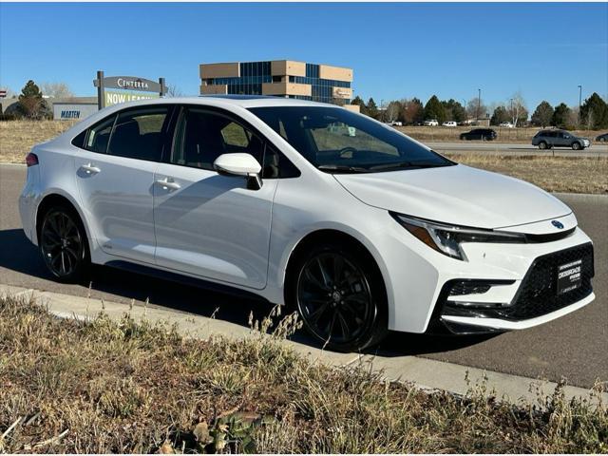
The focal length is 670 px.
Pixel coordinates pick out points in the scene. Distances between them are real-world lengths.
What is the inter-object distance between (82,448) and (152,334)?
141cm

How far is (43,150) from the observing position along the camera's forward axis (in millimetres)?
6391

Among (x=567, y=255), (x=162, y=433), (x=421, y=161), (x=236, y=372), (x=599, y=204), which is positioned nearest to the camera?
(x=162, y=433)

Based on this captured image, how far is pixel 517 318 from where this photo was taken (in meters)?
4.05

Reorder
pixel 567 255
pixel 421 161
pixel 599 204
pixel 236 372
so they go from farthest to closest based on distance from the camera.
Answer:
1. pixel 599 204
2. pixel 421 161
3. pixel 567 255
4. pixel 236 372

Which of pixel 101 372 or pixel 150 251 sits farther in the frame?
pixel 150 251

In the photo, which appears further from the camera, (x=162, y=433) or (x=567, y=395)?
(x=567, y=395)

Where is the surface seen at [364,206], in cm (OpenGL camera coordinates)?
(38, 13, -421)

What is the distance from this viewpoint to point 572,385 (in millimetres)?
3967

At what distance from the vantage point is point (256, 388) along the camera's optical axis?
3426mm

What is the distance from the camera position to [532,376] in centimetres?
411

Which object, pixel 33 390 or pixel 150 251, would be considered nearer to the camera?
pixel 33 390

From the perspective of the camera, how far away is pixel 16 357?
12.4 feet

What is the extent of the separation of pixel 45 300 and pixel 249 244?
1.99 meters

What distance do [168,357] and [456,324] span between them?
5.62ft

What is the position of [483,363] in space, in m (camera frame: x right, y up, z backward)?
(1.17, -0.88, -4.36)

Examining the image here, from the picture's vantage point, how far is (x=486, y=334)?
4.92 metres

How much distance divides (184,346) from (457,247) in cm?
175

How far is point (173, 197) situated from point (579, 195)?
29.6 ft

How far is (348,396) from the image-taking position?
129 inches

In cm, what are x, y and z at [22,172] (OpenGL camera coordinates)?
(-767, 151, -1820)

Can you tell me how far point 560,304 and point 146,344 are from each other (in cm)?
263

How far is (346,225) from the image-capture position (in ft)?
13.8
